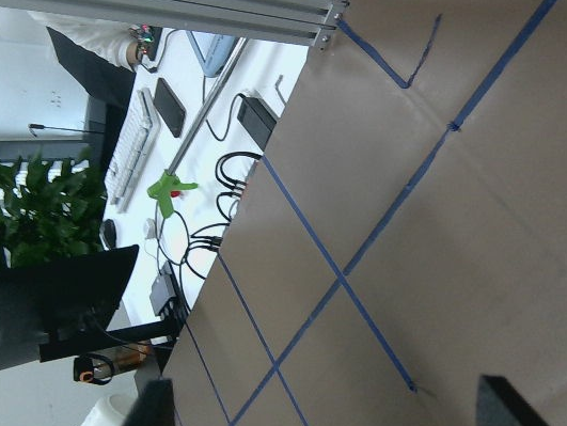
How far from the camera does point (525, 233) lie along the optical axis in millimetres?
447

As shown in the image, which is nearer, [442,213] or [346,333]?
[442,213]

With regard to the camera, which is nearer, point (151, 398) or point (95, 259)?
point (151, 398)

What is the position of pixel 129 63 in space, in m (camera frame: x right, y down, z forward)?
(-0.504, -0.491, 1.628)

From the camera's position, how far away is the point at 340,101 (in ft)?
2.041

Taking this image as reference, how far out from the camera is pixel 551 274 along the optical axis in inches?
17.03

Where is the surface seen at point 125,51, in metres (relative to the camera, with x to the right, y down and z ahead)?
(-0.513, -0.524, 1.612)

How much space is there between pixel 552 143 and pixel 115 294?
101.1 centimetres

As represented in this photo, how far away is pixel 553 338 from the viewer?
0.437 meters

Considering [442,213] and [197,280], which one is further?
[197,280]

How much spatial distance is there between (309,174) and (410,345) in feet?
0.853

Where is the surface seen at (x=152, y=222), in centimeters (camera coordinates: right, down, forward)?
(-35.9, 2.6, 136.0)

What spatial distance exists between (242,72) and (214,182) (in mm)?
252

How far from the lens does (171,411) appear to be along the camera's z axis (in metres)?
0.145

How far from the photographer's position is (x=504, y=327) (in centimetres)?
47.4

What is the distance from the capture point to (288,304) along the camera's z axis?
75.9cm

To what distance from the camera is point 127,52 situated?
1.604 metres

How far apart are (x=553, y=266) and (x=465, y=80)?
191mm

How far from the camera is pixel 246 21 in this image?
21.19 inches

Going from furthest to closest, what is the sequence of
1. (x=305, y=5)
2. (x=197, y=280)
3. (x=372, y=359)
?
(x=197, y=280)
(x=372, y=359)
(x=305, y=5)

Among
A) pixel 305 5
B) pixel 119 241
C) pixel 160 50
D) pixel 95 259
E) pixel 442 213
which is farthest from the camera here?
pixel 119 241

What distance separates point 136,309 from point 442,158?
1248mm

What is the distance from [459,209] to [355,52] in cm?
22.9
